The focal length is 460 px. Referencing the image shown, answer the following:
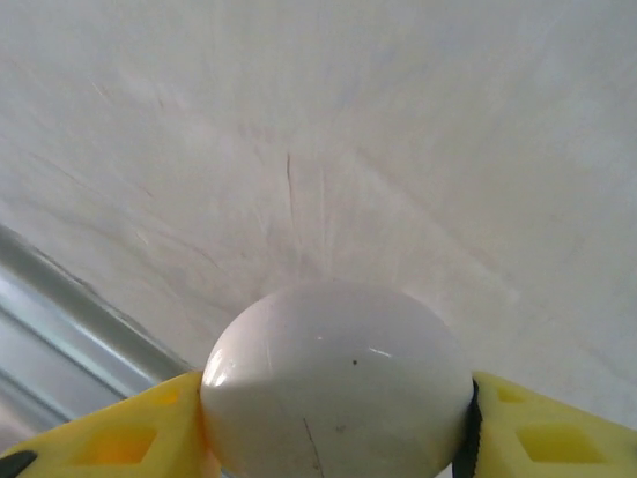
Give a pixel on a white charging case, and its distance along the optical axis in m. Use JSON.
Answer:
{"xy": [333, 379], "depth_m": 0.071}

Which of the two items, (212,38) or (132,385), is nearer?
(212,38)

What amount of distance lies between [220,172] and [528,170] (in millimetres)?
81

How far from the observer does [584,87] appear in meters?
0.10

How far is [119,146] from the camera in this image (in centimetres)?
13.1

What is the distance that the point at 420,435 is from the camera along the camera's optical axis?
74mm

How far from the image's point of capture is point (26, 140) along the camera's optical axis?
0.14m

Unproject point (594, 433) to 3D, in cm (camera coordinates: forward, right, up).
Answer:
(6.5, 4.0, -2.8)

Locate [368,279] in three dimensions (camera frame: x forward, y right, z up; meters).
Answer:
(0.130, 0.014, -0.012)

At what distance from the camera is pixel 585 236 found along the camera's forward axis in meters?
0.11

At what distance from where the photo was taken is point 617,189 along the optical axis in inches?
4.22

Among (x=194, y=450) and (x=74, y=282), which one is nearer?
(x=194, y=450)

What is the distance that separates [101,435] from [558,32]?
11.8 cm

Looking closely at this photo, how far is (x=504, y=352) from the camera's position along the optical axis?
0.423 feet

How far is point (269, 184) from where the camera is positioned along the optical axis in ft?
0.41

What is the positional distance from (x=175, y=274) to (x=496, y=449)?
4.23 inches

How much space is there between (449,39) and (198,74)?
0.06m

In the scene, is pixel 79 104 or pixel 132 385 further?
pixel 132 385
